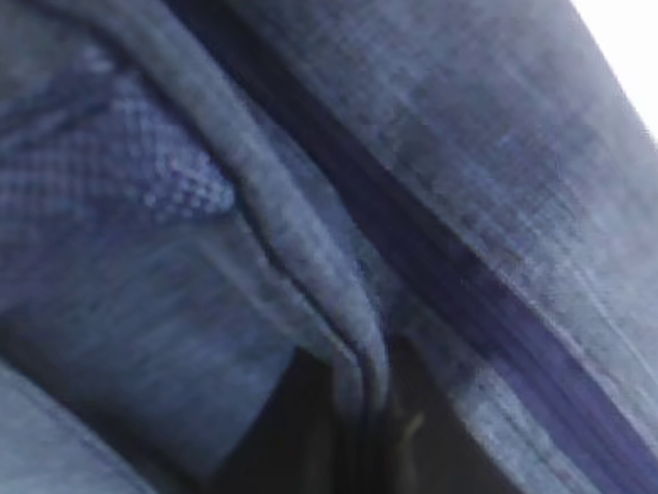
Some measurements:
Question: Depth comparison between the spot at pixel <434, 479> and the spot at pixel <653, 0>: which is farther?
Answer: the spot at pixel <653, 0>

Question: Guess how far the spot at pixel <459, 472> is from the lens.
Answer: 8.4 centimetres

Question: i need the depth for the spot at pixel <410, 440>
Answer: 8.9 centimetres

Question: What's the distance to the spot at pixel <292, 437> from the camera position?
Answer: 9.0 centimetres

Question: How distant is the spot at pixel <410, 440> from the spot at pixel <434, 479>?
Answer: 0.7 centimetres

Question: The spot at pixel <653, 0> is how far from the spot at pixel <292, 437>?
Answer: 35.5 centimetres

